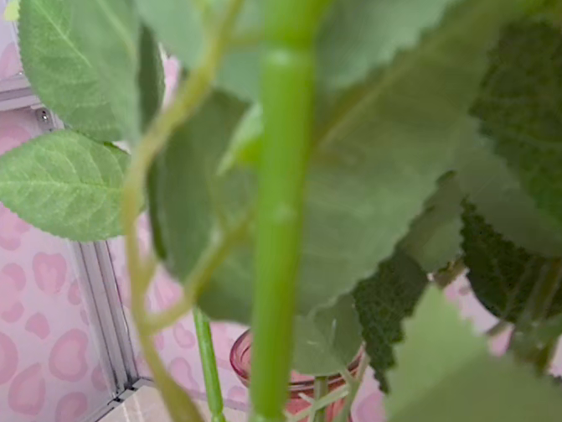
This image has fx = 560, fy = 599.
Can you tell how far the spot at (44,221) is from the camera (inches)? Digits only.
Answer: 7.1
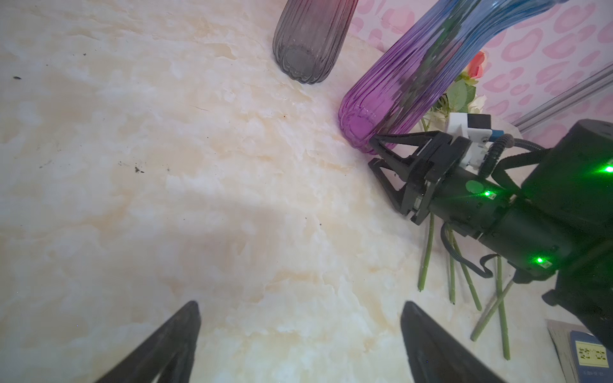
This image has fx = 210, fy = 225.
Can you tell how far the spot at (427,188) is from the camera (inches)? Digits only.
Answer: 9.0
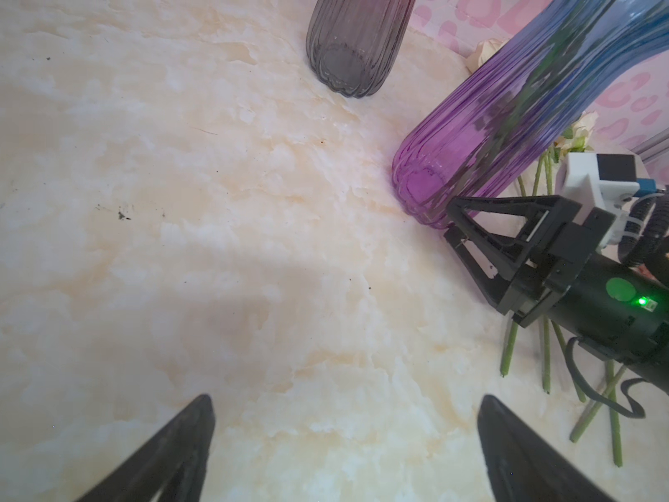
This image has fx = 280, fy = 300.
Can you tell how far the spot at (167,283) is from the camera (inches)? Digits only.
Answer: 7.7
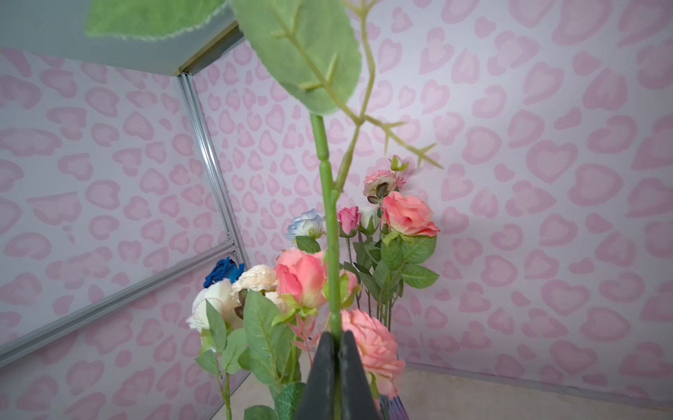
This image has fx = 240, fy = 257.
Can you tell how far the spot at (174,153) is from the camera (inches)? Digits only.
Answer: 29.2
